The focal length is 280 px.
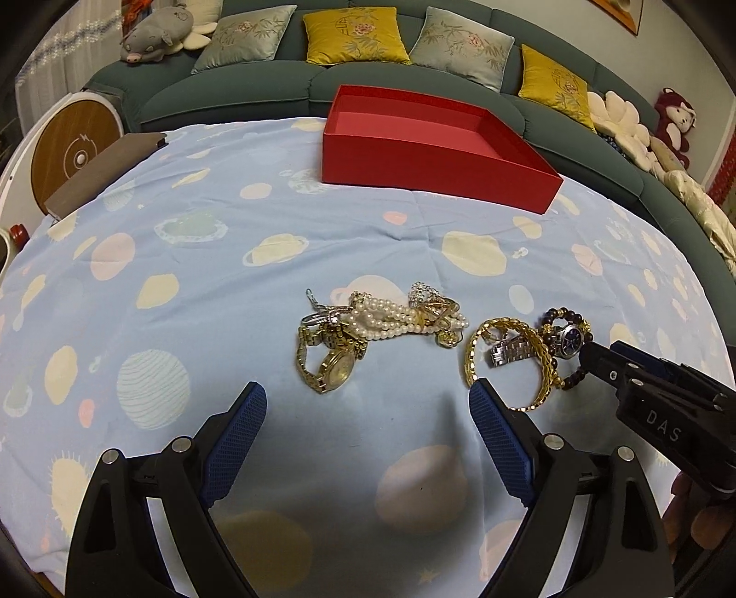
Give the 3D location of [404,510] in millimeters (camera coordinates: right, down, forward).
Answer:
(16, 90, 104)

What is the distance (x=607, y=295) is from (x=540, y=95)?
3.997 ft

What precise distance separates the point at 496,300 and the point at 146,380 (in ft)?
0.73

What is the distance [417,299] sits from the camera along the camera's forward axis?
16.9 cm

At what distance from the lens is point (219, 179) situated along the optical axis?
0.23 m

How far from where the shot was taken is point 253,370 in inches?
5.32

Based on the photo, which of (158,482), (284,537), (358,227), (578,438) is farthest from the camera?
(358,227)

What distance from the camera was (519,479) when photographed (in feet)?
0.21

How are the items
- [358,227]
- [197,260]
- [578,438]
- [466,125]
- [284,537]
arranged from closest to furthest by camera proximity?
[284,537]
[578,438]
[197,260]
[358,227]
[466,125]

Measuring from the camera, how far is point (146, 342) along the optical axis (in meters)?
0.13

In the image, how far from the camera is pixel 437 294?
173 mm

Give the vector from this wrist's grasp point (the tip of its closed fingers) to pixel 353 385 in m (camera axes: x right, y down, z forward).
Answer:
(-0.008, 0.003, 0.008)

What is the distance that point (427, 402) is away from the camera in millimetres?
137

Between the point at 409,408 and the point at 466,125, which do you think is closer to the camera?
the point at 409,408

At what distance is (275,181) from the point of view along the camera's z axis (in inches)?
9.19

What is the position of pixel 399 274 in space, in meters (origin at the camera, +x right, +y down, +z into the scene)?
(0.019, -0.022, 0.182)

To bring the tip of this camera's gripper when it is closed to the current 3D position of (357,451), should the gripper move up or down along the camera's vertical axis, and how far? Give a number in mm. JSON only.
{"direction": "down", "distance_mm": 30}

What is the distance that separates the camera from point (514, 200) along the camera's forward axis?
9.75 inches

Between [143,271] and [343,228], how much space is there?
6.16 inches

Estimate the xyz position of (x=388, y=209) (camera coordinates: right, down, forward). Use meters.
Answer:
(0.016, -0.081, 0.222)

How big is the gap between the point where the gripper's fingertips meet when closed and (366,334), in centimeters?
2.9

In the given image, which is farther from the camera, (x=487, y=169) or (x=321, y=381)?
(x=487, y=169)

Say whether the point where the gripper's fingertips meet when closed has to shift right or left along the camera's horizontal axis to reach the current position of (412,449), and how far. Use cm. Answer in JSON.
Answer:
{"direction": "right", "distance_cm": 2.0}

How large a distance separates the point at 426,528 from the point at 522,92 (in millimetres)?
1440

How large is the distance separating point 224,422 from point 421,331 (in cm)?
11.1
